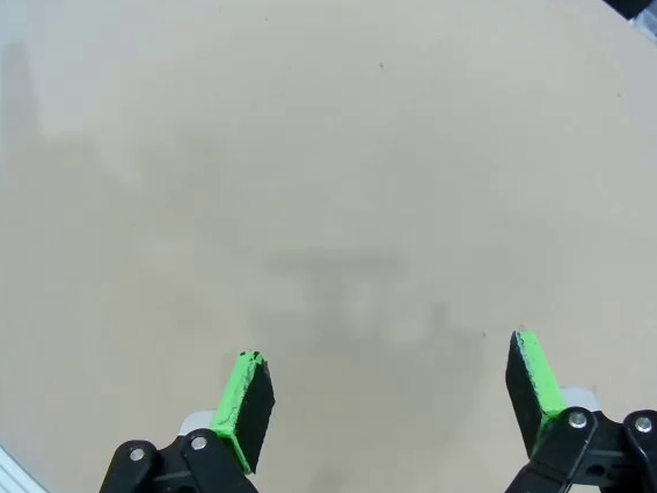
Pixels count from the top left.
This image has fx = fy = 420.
1. Work out how far point (65, 367) is from the camera's viewpoint. (Unit: inches) Return JSON.
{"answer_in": 9}
2. Need depth of point (73, 451) from the camera. (Unit: inches) Return JSON.
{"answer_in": 9}
3. Camera-to-point (99, 129) range? (Unit: inches) Return JSON.
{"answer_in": 10}
4. Could you estimate how far point (477, 181) is from the camera? (Unit: inches) Return JSON.
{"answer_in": 11}
5. How far off is point (416, 196) from whoever took this picture? (Unit: inches) Return JSON.
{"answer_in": 11}
6. Can you tell how far point (333, 321) is from the camera? (Unit: inches) Return JSON.
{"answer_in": 10}
7. What distance separates point (143, 22) from the camera? (Unit: inches) Return JSON.
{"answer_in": 11}
